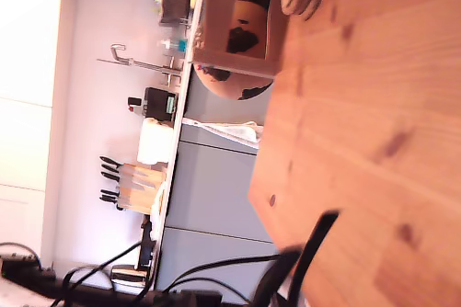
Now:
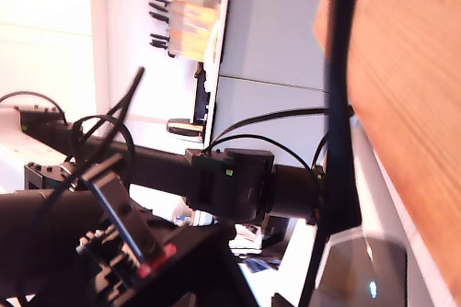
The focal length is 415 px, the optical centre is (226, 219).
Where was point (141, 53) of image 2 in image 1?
[91, 207]
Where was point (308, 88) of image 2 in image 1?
[245, 239]
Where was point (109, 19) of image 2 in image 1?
[63, 177]
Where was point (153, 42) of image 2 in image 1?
[103, 197]
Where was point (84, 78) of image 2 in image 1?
[32, 227]
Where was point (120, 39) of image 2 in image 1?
[72, 194]
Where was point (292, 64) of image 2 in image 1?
[230, 218]
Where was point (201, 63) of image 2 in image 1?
[147, 216]
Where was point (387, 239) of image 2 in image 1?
out of view
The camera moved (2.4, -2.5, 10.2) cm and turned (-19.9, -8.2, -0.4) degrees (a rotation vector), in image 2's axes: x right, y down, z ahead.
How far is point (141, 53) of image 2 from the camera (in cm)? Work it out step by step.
Match in image 1: (91, 207)
Lens distortion: small
Corrected for the turn = (91, 207) rotated by (19.9, 8.2, 0.4) degrees = (148, 57)
Shift in x = 148 − 141 = 7 px, too small to triangulate
Depth ≈ 249.7 cm
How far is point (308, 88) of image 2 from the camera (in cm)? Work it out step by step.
Match in image 1: (245, 239)
Lens distortion: small
Corrected for the turn = (245, 239) rotated by (19.9, 8.2, 0.4) degrees = (309, 90)
Shift in y = 90 − 88 = 2 px, too small to triangulate
Depth ≈ 203.7 cm
